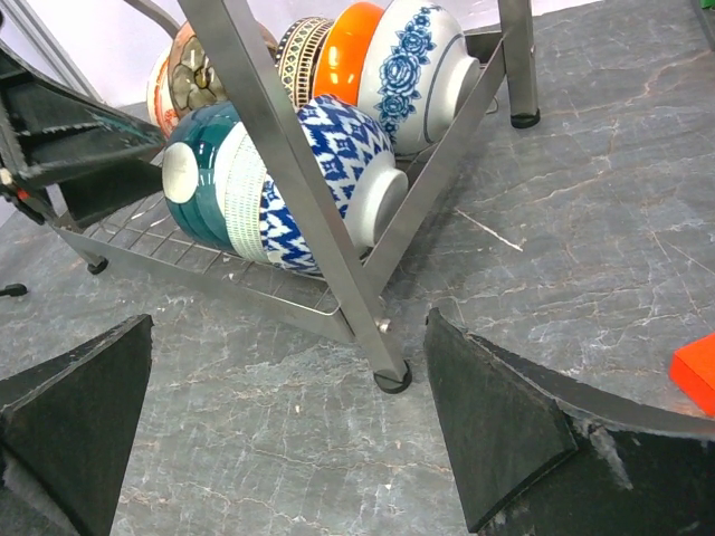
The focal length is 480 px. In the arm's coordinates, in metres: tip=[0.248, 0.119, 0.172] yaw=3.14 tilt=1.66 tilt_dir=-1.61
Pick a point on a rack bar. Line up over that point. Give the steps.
Rack bar: pixel (293, 170)
Going straight down, the gripper lands at: (414, 498)
Gap right in the picture ≈ 0.005 m (as if seen from straight overhead; perspective puts the point's pixel left of the landing spot)
Gap up in the picture ≈ 0.074 m
Picture right, in the arm's axes = (cos(yaw), sin(yaw)) = (cos(3.14), sin(3.14)) = (-1.000, 0.002)
Picture up, in the arm's axes = (-sin(yaw), cos(yaw)) = (-0.002, -1.000)
Move = gap right × picture right + gap up × picture up = 0.005 × (-1.000, 0.002) + 0.074 × (-0.002, -1.000) = (-0.005, -0.074) m
New position = tip + move = (0.248, 0.119) + (-0.005, -0.074) = (0.243, 0.045) m
Distance to move = √((-0.005)² + (-0.074)²) = 0.074 m
Already lined up (within 0.02 m)? 0.074 ≥ 0.02, so no
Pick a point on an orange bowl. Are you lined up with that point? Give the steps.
Orange bowl: pixel (339, 67)
Going straight down, the gripper lands at: (414, 498)
Gap right in the picture ≈ 0.024 m (as if seen from straight overhead; perspective puts the point's pixel left of the landing spot)
Gap up in the picture ≈ 0.229 m
Picture right, in the arm's axes = (cos(yaw), sin(yaw)) = (cos(3.14), sin(3.14)) = (-1.000, 0.002)
Picture up, in the arm's axes = (-sin(yaw), cos(yaw)) = (-0.002, -1.000)
Move = gap right × picture right + gap up × picture up = 0.024 × (-1.000, 0.002) + 0.229 × (-0.002, -1.000) = (-0.024, -0.229) m
New position = tip + move = (0.248, 0.119) + (-0.024, -0.229) = (0.224, -0.110) m
Distance to move = √((-0.024)² + (-0.229)²) = 0.230 m
Lined up (within 0.02 m)? 0.230 ≥ 0.02, so no
